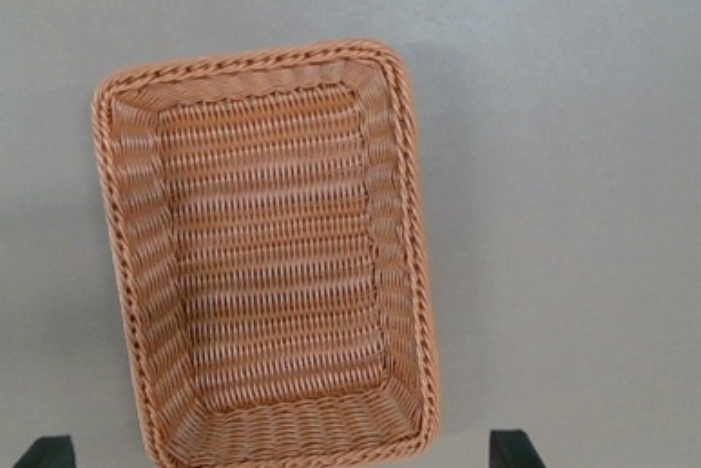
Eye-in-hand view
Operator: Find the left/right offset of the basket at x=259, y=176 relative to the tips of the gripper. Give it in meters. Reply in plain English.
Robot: In the left-right direction, the basket at x=259, y=176 is displaced from the claw by 0.04 meters to the left.
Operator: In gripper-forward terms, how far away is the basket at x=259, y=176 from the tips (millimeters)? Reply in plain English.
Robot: In the pointing direction, the distance still to close between the jaws and the basket at x=259, y=176 is 438 millimeters.
